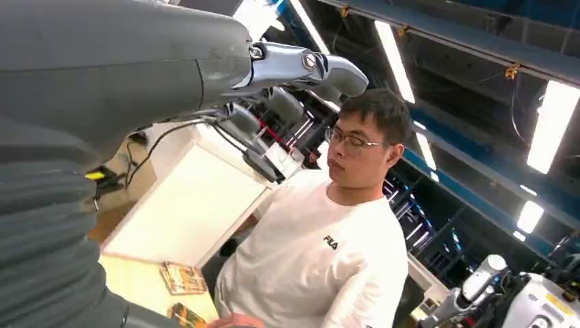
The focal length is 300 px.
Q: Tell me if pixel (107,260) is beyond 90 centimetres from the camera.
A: no
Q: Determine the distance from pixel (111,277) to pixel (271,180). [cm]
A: about 30.6 centimetres
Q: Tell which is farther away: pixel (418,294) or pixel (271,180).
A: pixel (418,294)
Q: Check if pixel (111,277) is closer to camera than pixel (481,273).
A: yes
